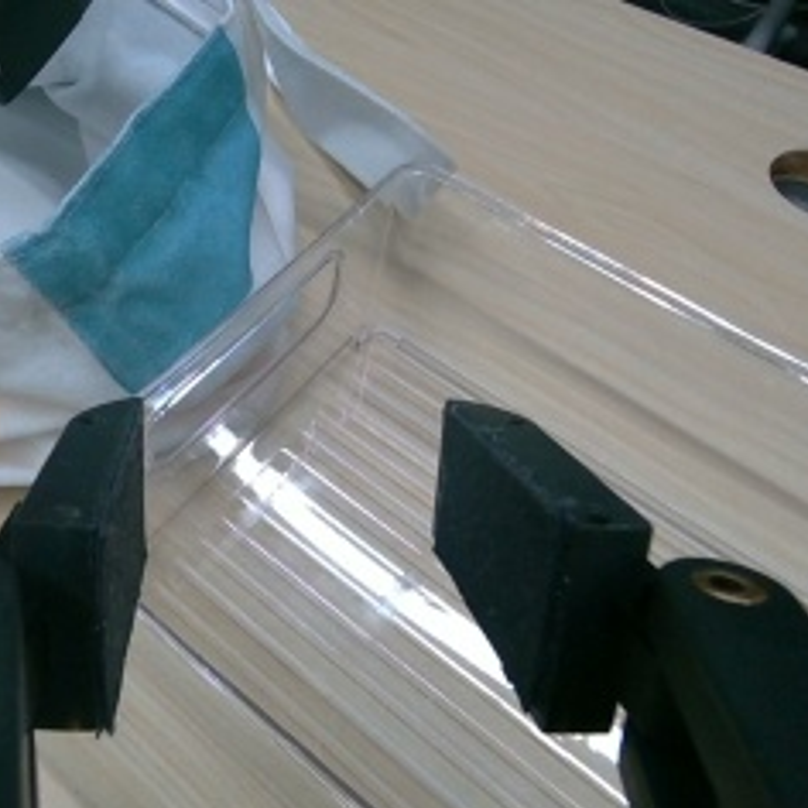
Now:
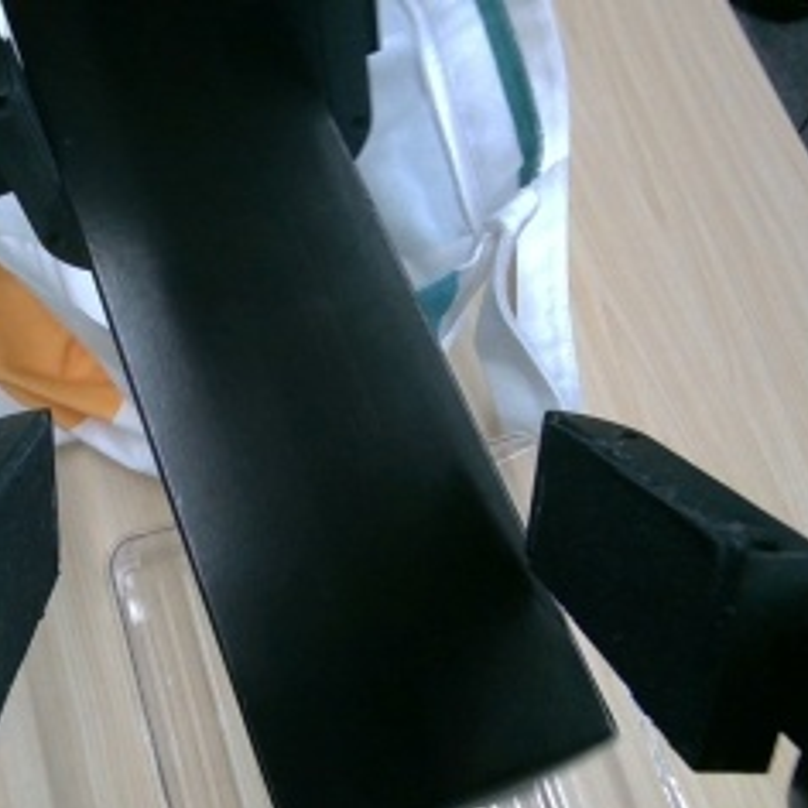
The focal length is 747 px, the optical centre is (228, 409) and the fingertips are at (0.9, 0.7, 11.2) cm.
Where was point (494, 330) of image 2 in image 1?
[302, 84]
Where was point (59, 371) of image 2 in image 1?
out of view
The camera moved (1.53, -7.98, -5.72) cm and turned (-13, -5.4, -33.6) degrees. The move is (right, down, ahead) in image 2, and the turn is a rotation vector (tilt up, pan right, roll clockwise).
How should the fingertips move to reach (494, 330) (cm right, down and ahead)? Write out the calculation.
In image 1: (302, 84)
Lens distortion: small
With the camera's turn undone = (302, 84) rotated by (13, 5.4, 33.6) degrees = (633, -7)
Shift in y = -7 - 330 = -337 px
Pixels from centre = -7 - 409 = -416 px
Depth = (focal length · move down - pixels from centre · move ahead) / shift = (747 · (-7.98) - (-416) · (-5.72)) / (-337) = (-5961.06 - 2379.52) / (-337) = -8340.58 / (-337) = 24.7 cm
Right of the camera = (x - centre x) · depth / focal length = (494 - 228) · 24.7 / 747 = 8.8 cm
Down from the camera = (y - centre y) · depth / focal length = (330 - 409) · 24.7 / 747 = -2.6 cm
Offset = (right, down, depth) - fingertips = (8.8, -2.6, 24.7) - (0.9, 0.7, 11.2) = (7.9, -3.3, 13.5) cm
Would closing now pinch that exact spot? no
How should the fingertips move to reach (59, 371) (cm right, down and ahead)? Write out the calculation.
In image 1: out of view, so can't triangulate
Estimated depth ≈ 29.0 cm
Right of the camera = (x - centre x) · depth / focal length = (59 - 228) · 29.0 / 747 = -6.6 cm
Down from the camera = (y - centre y) · depth / focal length = (371 - 409) · 29.0 / 747 = -1.5 cm
Offset = (right, down, depth) - fingertips = (-6.6, -1.5, 29.0) - (0.9, 0.7, 11.2) = (-7.5, -2.2, 17.8) cm
Would closing now pinch that exact spot? no
